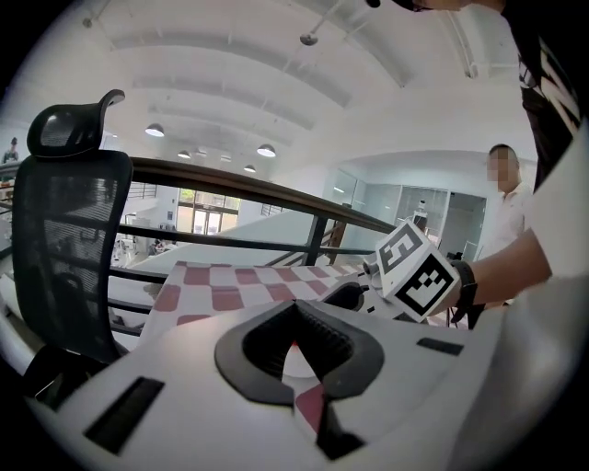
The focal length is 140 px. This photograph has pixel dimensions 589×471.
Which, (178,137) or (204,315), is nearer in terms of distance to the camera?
(204,315)

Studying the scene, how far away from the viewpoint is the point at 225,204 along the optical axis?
749.1cm

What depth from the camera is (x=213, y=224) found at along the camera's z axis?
24.624ft

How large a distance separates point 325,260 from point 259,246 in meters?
2.61

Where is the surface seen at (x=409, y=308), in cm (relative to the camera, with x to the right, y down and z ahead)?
(10.8, 7.0, 9.7)

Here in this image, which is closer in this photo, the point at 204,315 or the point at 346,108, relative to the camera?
the point at 204,315

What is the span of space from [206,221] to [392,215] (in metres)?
8.87

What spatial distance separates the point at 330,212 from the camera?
0.68 metres

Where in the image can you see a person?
(506, 198)

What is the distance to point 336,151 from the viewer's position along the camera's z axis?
309.2cm

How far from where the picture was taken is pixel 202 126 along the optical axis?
4.20m

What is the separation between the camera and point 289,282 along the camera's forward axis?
394mm

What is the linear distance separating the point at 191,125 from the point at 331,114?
5417 mm

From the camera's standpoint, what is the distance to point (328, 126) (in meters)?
3.36

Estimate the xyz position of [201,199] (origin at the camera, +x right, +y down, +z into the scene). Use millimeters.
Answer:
(-5270, -1965, 6942)

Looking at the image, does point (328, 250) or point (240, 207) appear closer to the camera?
point (328, 250)

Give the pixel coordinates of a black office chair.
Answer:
(65,239)

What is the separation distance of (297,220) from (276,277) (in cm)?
189.6

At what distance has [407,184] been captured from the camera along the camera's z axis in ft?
10.41
